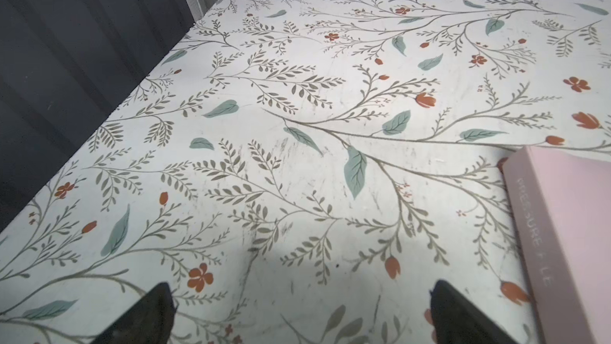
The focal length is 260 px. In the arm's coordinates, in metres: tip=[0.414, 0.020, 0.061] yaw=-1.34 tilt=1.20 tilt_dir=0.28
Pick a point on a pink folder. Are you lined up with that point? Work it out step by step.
Pink folder: at (591, 209)
Going straight down, the gripper lands at: (309, 326)
Error right in the picture ≈ 0.145 m
Error up in the picture ≈ 0.039 m
Picture right, in the arm's axes = (cos(yaw), sin(yaw)) = (cos(-1.34), sin(-1.34)) = (0.229, -0.973)
Picture up, in the arm's axes = (-sin(yaw), cos(yaw)) = (0.973, 0.229)
Move = error right × picture right + error up × picture up = 0.145 × (0.229, -0.973) + 0.039 × (0.973, 0.229) = (0.071, -0.132) m
Goal = tip + move = (0.414, 0.020) + (0.071, -0.132) = (0.485, -0.112) m
Distance to move = √(0.071² + (-0.132)²) = 0.150 m
Lined up (within 0.02 m)? 0.150 ≥ 0.02, so no
